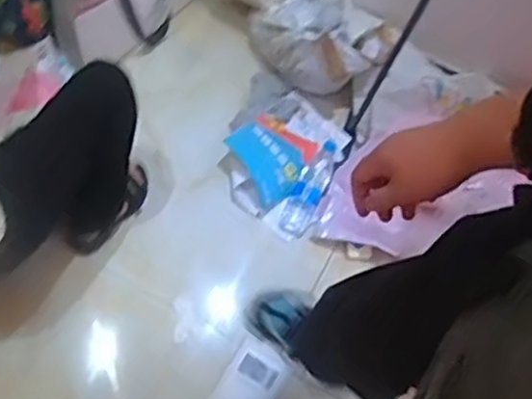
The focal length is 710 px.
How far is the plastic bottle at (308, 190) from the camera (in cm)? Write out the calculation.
Opposite edges: (339, 152), (284, 237)
Physical size ~ 23.7 cm
Size in the image = sqrt((339 - 284)**2 + (237 - 152)**2) = 101 px
Depth = focal length * physical size / size in the image = 710 * 23.7 / 101 = 166.6 cm
